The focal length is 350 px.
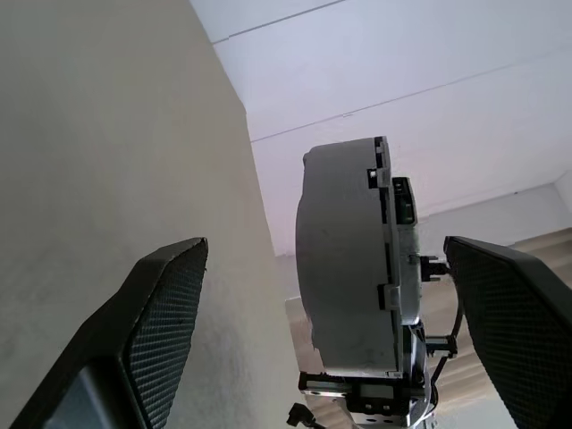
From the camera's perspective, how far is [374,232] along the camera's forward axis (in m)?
0.108

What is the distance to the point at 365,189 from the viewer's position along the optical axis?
0.380 feet

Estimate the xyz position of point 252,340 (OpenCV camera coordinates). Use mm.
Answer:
(-40, 144, 411)

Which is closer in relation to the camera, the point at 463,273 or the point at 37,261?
the point at 463,273

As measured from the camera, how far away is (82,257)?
18.3cm

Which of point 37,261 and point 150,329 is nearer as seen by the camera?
point 150,329

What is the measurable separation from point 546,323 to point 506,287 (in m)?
0.012

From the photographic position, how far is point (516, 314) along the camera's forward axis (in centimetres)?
7.1

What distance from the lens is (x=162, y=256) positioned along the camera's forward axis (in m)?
0.080

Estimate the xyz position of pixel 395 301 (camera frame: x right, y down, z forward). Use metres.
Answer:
(0.033, 0.026, 0.109)

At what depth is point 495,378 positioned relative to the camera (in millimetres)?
81

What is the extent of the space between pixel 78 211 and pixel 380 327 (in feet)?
0.552

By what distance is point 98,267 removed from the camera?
0.632 ft

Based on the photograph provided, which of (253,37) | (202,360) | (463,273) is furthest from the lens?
(253,37)

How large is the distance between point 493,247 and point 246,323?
35.8cm

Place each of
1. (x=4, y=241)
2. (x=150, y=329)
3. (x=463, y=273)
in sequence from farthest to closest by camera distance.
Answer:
1. (x=4, y=241)
2. (x=463, y=273)
3. (x=150, y=329)

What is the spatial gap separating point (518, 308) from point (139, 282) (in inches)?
3.00

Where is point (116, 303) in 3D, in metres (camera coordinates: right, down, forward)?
(-0.032, 0.016, 0.065)

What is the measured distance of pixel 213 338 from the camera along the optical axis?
313 millimetres

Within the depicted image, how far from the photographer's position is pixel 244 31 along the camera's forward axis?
68.3 centimetres

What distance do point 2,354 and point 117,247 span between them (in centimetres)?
9.2

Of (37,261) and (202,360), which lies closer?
(37,261)
